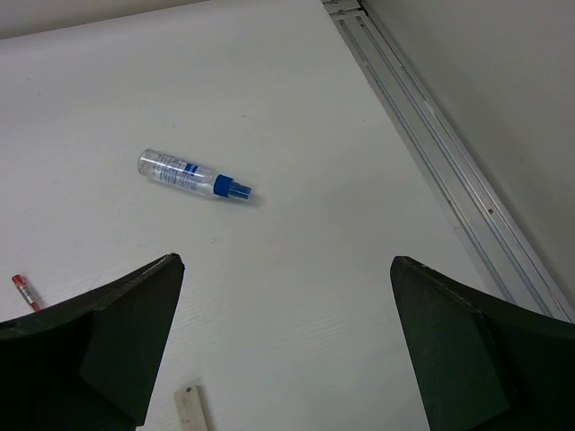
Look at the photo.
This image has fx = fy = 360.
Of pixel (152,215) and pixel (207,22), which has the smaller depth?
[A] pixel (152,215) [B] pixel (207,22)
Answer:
A
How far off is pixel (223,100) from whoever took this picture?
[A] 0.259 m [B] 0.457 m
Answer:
B
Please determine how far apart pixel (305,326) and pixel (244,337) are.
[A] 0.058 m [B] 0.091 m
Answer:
A
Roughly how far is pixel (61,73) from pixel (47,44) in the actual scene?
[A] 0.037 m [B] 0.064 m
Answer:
B
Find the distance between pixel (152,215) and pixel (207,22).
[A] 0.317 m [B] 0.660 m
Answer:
A
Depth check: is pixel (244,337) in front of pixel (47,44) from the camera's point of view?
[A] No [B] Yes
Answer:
B
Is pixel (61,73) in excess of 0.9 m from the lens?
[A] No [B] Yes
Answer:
A
